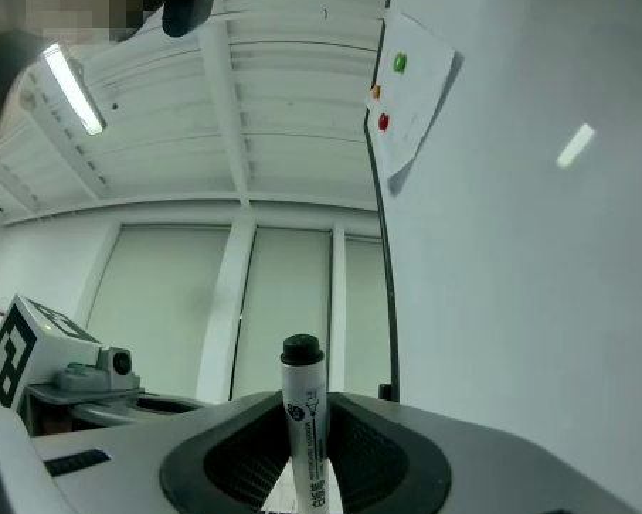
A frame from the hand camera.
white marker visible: true
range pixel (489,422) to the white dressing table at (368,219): no white dressing table visible
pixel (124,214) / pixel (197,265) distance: 124 cm
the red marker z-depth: red marker not found
